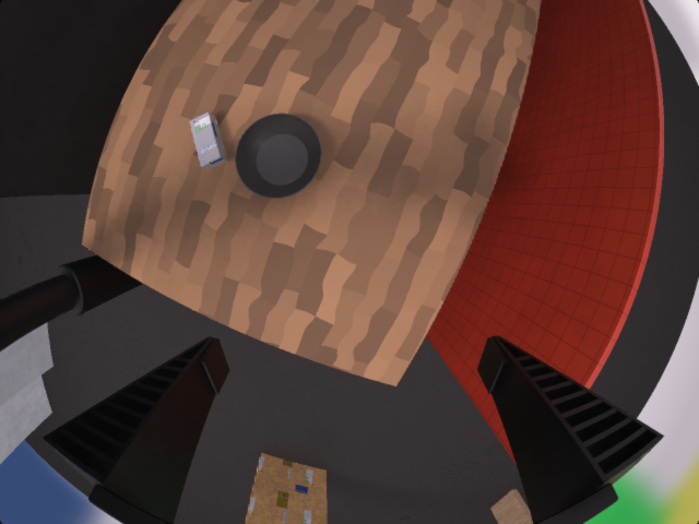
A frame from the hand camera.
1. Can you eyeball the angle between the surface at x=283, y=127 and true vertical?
38°
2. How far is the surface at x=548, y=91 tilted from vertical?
0°
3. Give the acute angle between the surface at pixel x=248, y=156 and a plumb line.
37°
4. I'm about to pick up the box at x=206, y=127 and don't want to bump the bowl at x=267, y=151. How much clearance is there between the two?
2 cm
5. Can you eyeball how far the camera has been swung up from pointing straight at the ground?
12°
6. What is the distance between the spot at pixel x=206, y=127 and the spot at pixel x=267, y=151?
8 cm
